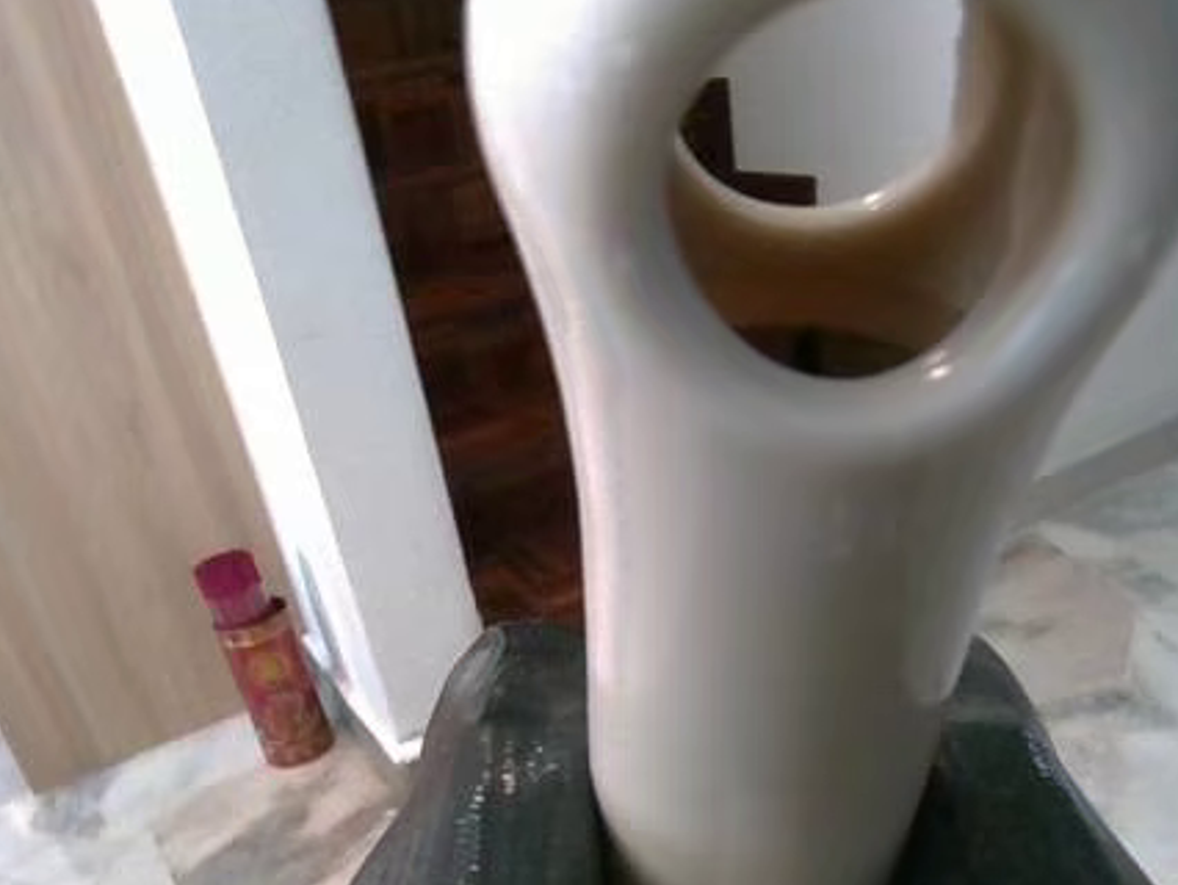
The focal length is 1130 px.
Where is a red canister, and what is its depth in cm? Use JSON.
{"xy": [266, 656], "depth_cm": 146.6}
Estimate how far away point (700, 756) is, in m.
0.062
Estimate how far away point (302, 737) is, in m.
1.530
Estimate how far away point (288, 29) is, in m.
1.030
